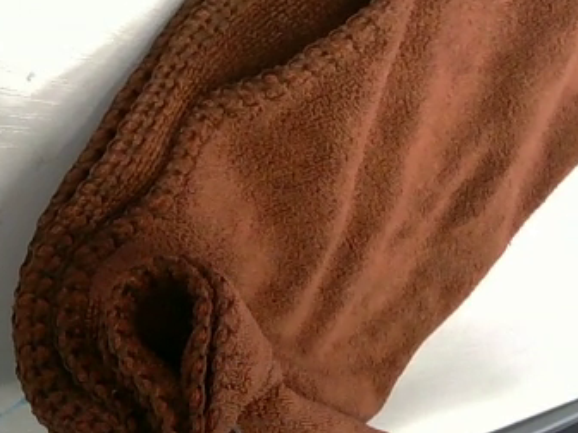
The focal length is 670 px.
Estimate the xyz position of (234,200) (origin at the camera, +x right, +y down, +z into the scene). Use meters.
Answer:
(-0.012, -0.003, 0.144)

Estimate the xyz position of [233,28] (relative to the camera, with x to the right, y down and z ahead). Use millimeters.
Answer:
(-11, -35, 132)

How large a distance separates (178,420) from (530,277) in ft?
0.81

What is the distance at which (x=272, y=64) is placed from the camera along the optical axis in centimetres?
14.2

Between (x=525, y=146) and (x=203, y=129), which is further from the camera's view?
(x=525, y=146)

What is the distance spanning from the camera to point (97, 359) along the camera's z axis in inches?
4.48

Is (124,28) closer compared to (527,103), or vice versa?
(124,28)

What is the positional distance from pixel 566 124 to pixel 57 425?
0.18m

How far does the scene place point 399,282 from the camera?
20.7 cm

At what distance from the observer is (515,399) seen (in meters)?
0.40

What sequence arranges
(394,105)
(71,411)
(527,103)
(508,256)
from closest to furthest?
(71,411), (394,105), (527,103), (508,256)

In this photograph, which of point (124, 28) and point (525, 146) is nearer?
point (124, 28)

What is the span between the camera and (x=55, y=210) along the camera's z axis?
12.4 cm

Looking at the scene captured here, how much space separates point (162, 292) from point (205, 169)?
0.092 ft

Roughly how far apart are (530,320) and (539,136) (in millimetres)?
158

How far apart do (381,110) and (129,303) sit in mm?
81

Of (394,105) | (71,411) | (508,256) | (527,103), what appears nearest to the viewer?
(71,411)

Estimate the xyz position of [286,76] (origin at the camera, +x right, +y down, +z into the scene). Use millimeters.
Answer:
(-1, -27, 137)

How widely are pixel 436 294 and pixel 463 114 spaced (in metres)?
0.06

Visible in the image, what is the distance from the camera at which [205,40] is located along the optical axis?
129mm

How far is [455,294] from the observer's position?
0.741 feet

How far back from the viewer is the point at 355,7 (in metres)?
0.15

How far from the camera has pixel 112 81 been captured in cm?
12.9
